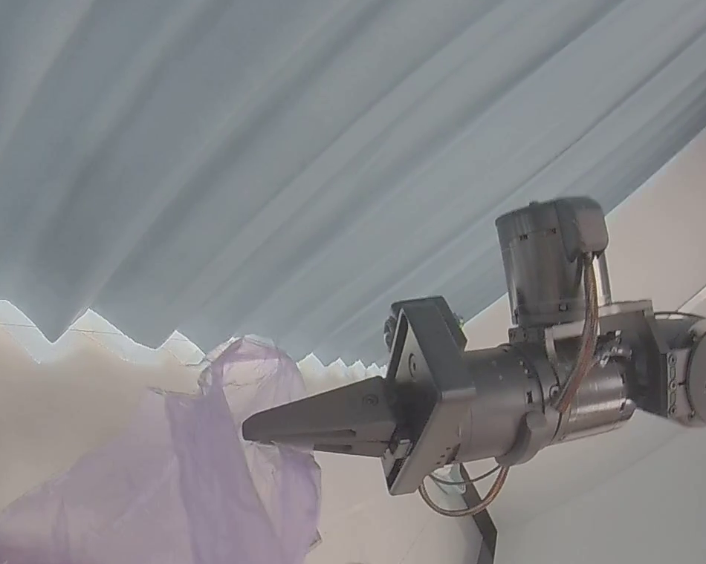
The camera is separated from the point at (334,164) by 595 mm.
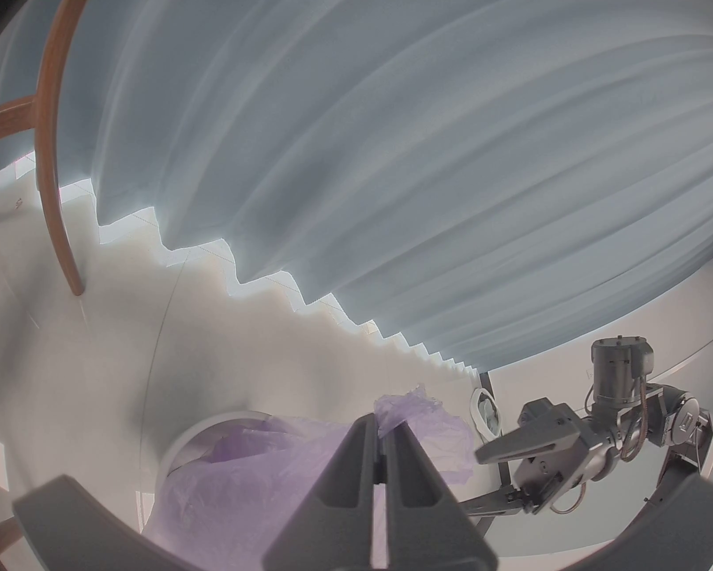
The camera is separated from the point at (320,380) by 633 mm.
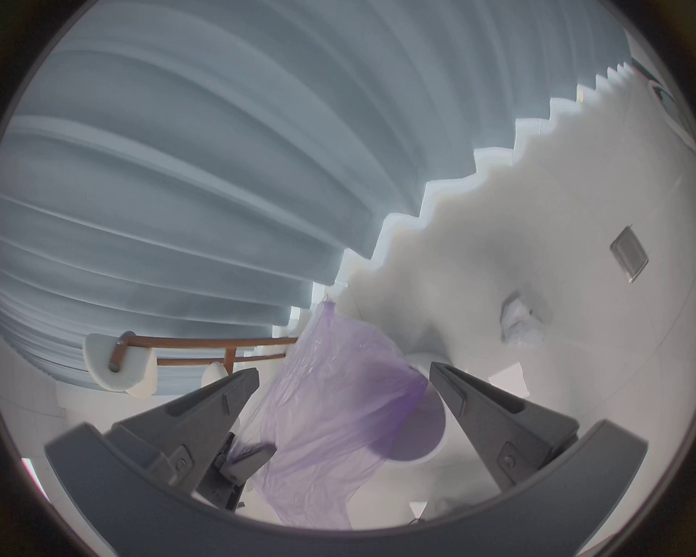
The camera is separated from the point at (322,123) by 266 mm.
